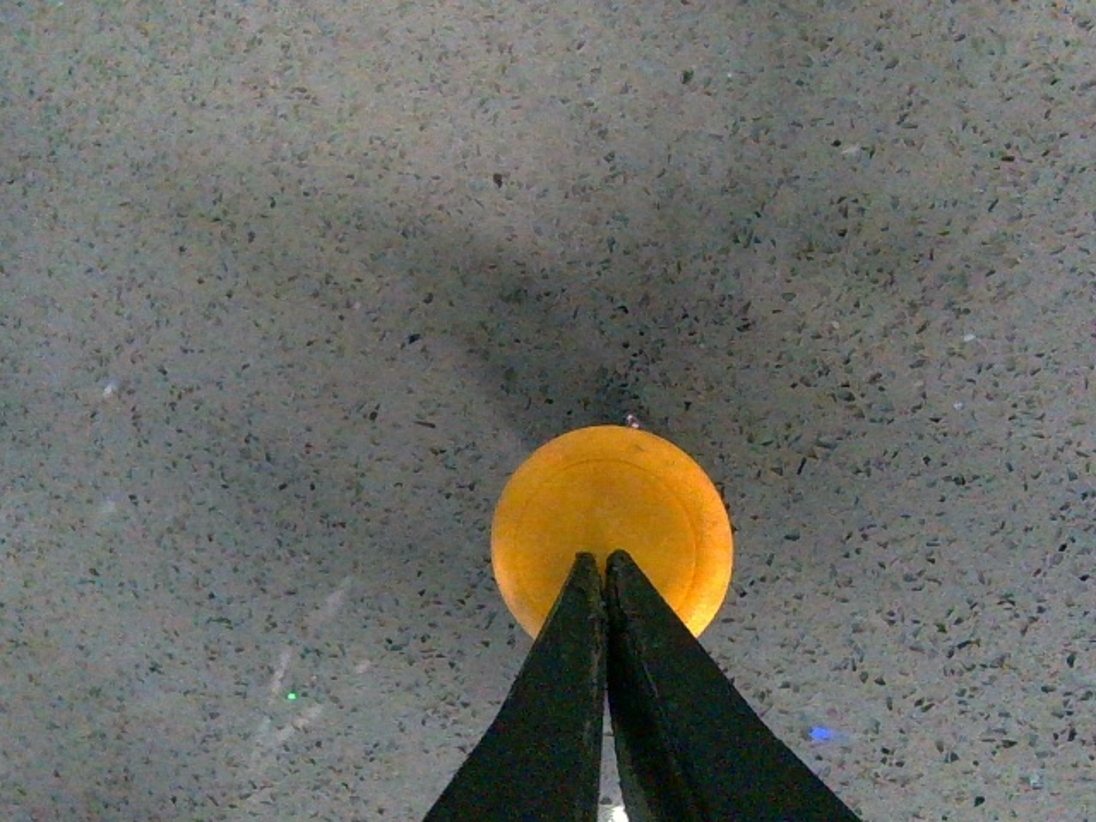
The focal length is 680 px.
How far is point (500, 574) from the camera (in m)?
0.109
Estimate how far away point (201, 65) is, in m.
0.212
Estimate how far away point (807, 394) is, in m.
0.168
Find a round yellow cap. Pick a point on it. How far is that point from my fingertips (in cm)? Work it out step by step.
Where the fingertips would meet: at (602, 572), depth ≈ 10.0 cm
Round yellow cap: at (610, 495), depth ≈ 10.4 cm
Forward = object depth - fingertip depth = 10.4 - 10.0 = 0.4 cm
Right of the fingertips ≈ 0.2 cm
Down from the fingertips ≈ -1.1 cm
Distance = √(forward² + right² + down²) = √(0.4² + 0.2² + (-1.1)²) = 1.2 cm
